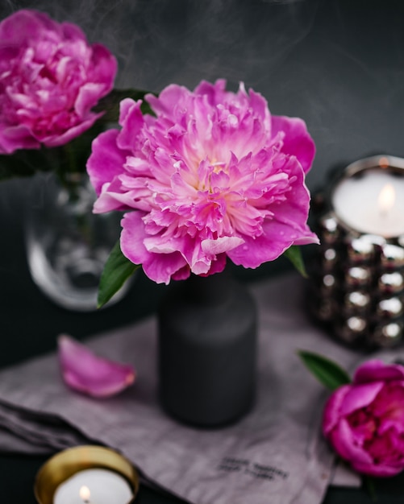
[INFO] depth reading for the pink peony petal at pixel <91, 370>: 88.4 centimetres.
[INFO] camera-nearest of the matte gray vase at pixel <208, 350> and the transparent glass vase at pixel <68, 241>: The matte gray vase.
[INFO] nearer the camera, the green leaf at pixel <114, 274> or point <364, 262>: The green leaf at pixel <114, 274>.
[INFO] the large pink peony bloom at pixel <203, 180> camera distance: 70.0 centimetres.
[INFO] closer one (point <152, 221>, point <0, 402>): Point <152, 221>.
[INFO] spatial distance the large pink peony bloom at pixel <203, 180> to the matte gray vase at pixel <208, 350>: 16.6 centimetres.
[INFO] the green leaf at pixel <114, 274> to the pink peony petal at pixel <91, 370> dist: 17.2 centimetres.
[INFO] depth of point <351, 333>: 91.1 centimetres.
